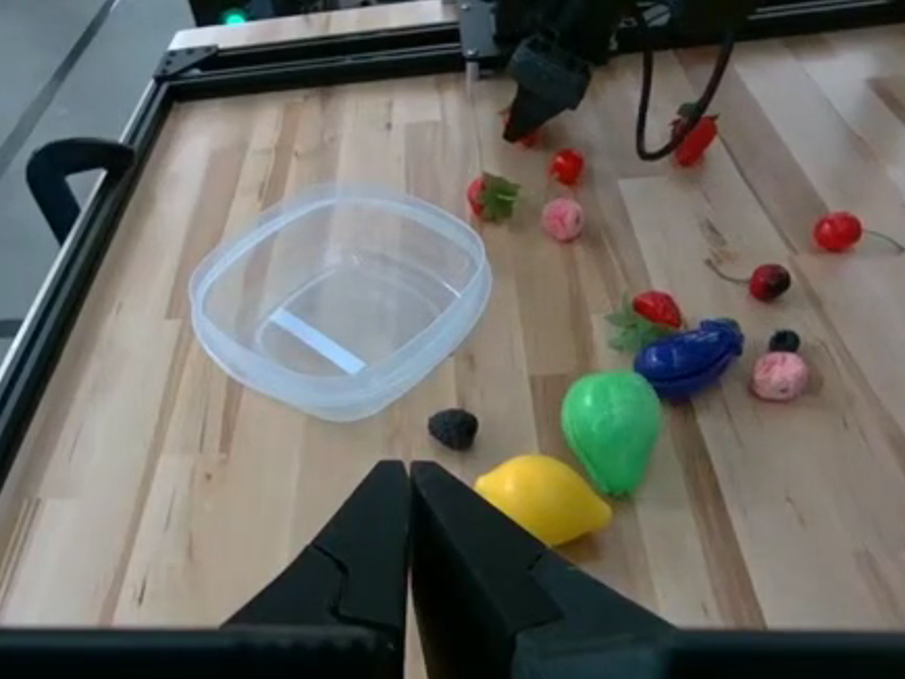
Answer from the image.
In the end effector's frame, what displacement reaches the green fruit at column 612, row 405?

Right by 5 inches, down by 3 inches, forward by 8 inches

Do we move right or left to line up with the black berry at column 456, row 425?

Right

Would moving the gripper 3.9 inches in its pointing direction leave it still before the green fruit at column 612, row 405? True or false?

True

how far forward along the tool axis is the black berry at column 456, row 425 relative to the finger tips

10 inches

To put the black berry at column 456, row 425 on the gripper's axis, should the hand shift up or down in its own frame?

Down

